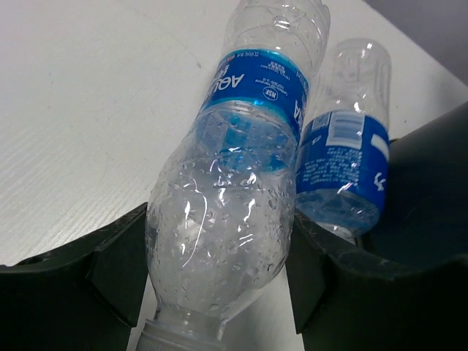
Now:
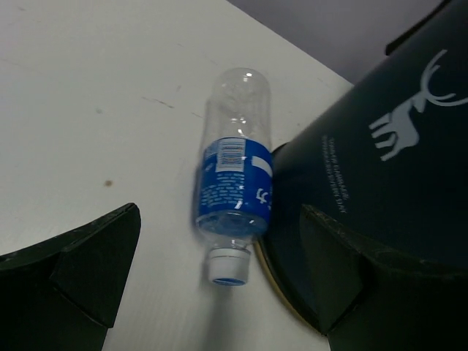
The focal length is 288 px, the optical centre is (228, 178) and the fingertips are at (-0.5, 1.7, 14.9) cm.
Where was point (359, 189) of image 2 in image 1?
out of view
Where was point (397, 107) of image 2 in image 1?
out of view
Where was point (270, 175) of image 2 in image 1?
[387, 162]
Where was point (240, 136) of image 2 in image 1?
[357, 111]
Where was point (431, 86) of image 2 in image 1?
out of view
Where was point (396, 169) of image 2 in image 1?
out of view
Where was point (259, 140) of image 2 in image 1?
[379, 119]
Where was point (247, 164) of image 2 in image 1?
[366, 141]
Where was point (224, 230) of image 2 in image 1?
[326, 215]
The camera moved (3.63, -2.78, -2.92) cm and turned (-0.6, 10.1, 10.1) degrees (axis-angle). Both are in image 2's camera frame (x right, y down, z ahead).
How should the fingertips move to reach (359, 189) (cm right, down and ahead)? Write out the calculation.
In image 1: out of view, so can't triangulate
Depth by eye ≈ 18.3 cm
Right of the camera = (x - centre x) × depth / focal length = (359 - 228) × 18.3 / 288 = 8.3 cm
Down from the camera = (y - centre y) × depth / focal length = (189 - 178) × 18.3 / 288 = 0.7 cm
From the fingertips = (right, down, depth) - fingertips = (8.3, 0.7, 18.3) - (-0.5, 1.7, 14.9) = (8.8, -1.0, 3.4) cm
Between the fingers? no
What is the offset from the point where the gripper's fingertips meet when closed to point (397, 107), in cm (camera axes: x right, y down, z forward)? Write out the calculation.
In image 1: out of view, so can't triangulate
Depth by eye ≈ 17.0 cm
Right of the camera = (x - centre x) × depth / focal length = (397 - 228) × 17.0 / 288 = 10.0 cm
Down from the camera = (y - centre y) × depth / focal length = (107 - 178) × 17.0 / 288 = -4.2 cm
From the fingertips = (right, down, depth) - fingertips = (10.0, -4.2, 17.0) - (-0.5, 1.7, 14.9) = (10.5, -5.9, 2.1) cm
Between the fingers? no
